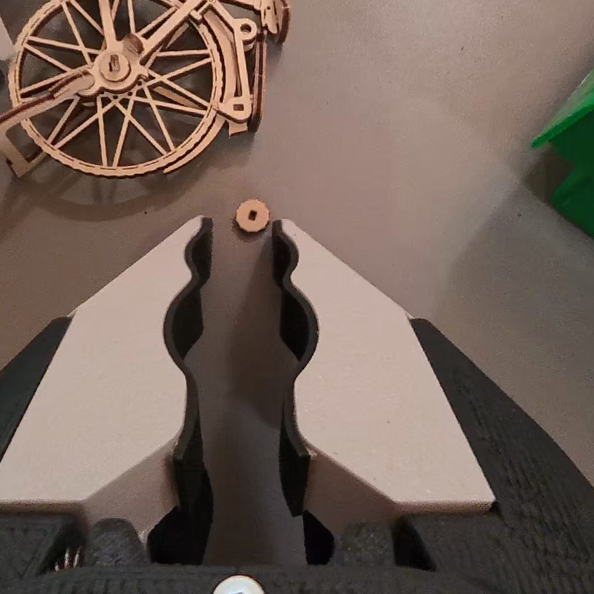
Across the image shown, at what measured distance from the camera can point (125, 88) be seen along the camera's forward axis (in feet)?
0.467

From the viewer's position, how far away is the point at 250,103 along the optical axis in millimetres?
149

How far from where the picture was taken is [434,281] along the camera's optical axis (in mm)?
159

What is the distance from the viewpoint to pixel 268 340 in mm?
152

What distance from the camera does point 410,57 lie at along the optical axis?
16.8 centimetres

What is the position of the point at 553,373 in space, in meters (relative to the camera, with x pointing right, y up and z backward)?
(0.074, -0.021, -0.158)

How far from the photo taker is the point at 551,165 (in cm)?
16.7

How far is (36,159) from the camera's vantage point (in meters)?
0.150

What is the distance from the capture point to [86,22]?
0.506 ft

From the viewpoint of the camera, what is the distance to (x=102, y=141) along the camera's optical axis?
0.464 ft
